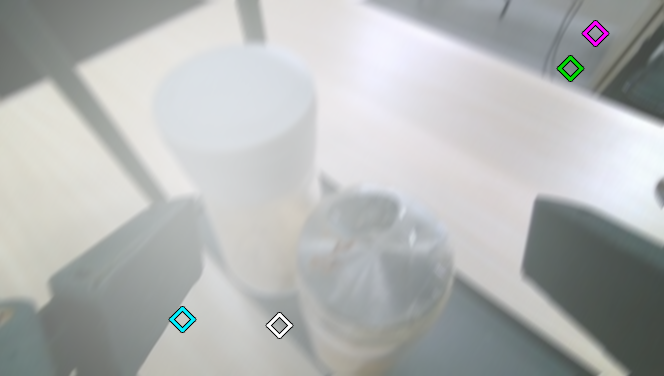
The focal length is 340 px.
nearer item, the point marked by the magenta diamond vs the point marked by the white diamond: The point marked by the white diamond.
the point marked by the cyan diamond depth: 30 centimetres.
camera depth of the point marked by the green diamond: 158 centimetres.
